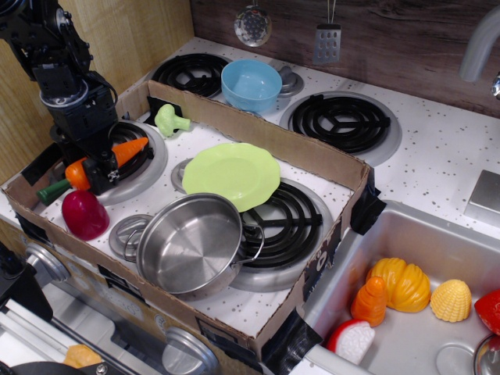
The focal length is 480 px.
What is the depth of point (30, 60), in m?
0.381
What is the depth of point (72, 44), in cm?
35.8
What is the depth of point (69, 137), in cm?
43.0
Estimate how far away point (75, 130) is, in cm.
41.8
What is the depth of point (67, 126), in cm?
41.1
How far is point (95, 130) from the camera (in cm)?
43.3
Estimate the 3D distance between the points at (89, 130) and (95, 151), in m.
0.023
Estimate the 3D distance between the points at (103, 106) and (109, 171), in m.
0.058
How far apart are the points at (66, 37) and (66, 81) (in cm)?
4.2
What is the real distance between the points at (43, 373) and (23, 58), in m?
0.233
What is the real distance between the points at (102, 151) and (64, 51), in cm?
8.9
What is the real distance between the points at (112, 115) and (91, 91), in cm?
3.6
